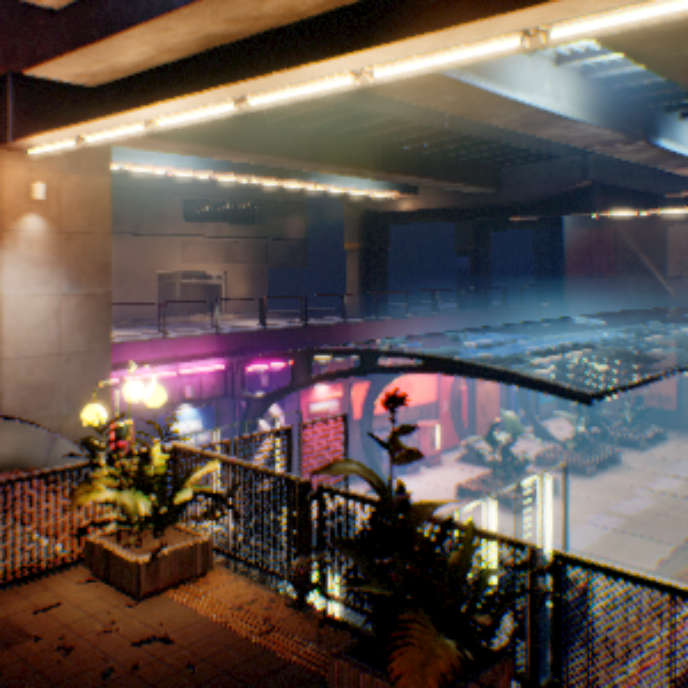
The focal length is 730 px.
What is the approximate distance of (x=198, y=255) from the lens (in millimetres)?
52299

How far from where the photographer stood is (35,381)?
17099 millimetres

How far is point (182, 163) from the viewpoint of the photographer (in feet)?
101

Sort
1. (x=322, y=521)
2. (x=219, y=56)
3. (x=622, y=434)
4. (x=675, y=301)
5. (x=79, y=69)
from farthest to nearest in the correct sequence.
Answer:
(x=675, y=301), (x=622, y=434), (x=79, y=69), (x=219, y=56), (x=322, y=521)

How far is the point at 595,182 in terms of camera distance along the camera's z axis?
3798 centimetres

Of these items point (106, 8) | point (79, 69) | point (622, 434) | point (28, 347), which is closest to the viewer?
point (106, 8)

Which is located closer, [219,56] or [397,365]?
[219,56]

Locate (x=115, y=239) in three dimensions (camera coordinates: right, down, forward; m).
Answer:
(-15.14, -6.98, 46.44)

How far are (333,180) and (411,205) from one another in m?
7.88

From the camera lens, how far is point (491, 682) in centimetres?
612

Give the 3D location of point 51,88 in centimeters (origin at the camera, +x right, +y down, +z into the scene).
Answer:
(-589, -515, 1371)

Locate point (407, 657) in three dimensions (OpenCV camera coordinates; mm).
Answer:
(388, 2094, 5357)

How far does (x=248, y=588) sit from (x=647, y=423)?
4418cm

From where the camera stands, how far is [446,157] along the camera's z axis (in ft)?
121

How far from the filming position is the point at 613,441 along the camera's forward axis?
41934 millimetres

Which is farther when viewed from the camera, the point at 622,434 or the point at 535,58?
the point at 622,434

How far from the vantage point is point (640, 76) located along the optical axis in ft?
72.4

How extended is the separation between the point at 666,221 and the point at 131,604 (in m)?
44.9

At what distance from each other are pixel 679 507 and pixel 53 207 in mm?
26949

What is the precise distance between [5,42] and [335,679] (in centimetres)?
1144

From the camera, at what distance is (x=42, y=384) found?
17.2 m

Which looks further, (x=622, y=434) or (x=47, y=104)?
(x=622, y=434)

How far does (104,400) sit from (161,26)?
37.7ft
